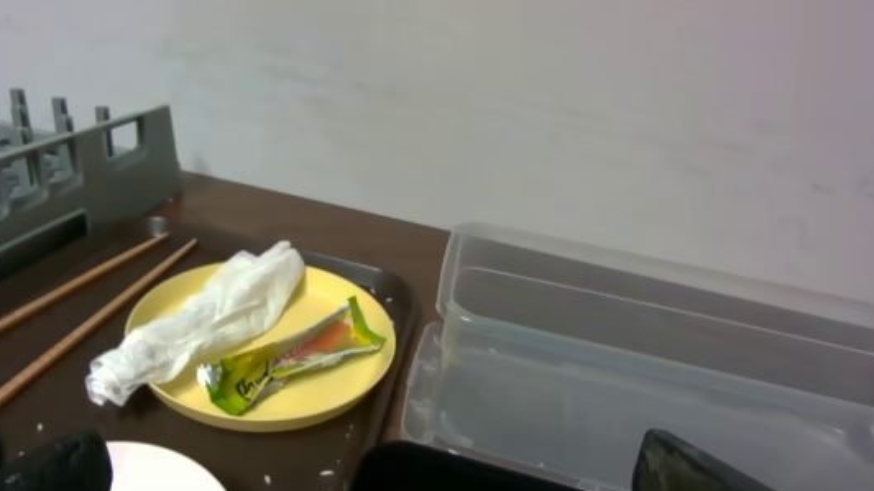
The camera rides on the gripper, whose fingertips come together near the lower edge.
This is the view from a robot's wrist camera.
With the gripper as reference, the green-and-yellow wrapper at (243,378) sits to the left.
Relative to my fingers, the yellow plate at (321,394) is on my left.
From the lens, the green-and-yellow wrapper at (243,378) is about 33.6 centimetres away.
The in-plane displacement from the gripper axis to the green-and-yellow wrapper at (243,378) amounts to 7.8 centimetres left and 12.5 centimetres down.
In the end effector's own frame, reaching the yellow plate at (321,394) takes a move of 3.0 centimetres left, 14.2 centimetres down and 21.4 centimetres forward.
